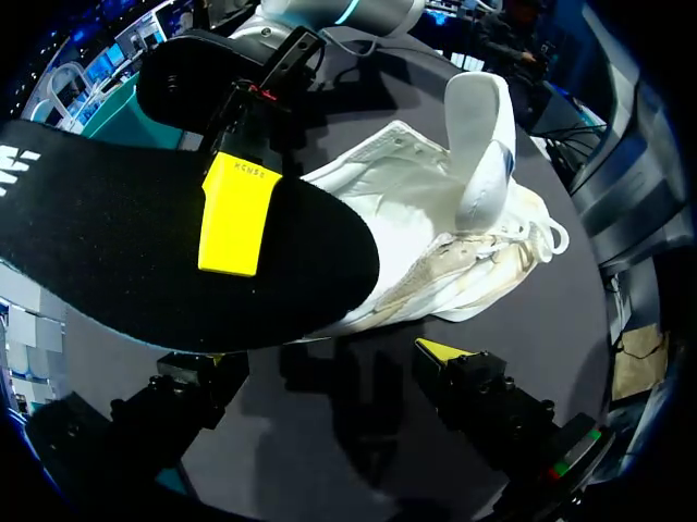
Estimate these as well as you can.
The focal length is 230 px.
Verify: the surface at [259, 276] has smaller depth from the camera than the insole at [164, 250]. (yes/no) No.
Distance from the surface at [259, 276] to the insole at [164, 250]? Roughly 1.4 inches.
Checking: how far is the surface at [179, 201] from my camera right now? Roughly 2.5 inches.
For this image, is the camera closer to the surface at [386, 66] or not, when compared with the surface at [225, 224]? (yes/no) No.
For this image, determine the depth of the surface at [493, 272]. Roughly 5.3 inches.
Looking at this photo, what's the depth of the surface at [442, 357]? Roughly 3.1 inches.
